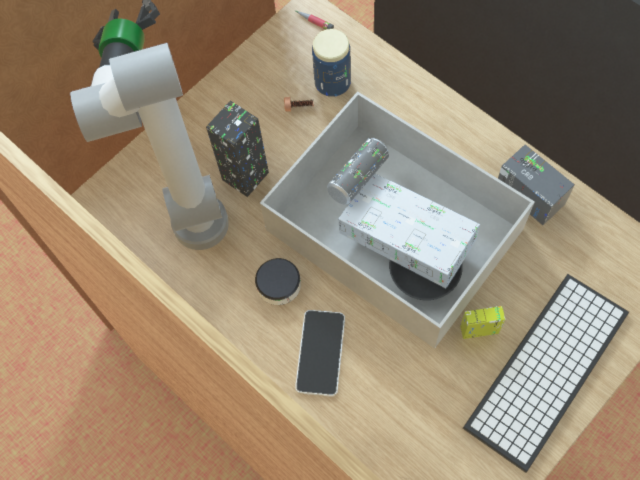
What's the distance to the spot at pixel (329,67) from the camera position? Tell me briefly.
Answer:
Estimated at 1.73 metres.
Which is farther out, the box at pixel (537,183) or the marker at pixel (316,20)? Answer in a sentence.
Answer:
The marker is the more distant one.
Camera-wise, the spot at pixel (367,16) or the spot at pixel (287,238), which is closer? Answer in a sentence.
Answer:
The spot at pixel (287,238) is nearer.
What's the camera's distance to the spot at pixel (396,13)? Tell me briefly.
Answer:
Approximately 2.26 metres.
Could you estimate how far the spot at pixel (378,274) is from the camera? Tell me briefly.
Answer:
1.67 metres, roughly.
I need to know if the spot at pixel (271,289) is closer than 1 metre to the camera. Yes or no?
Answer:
no
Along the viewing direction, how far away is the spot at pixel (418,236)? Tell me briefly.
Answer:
1.59 metres.
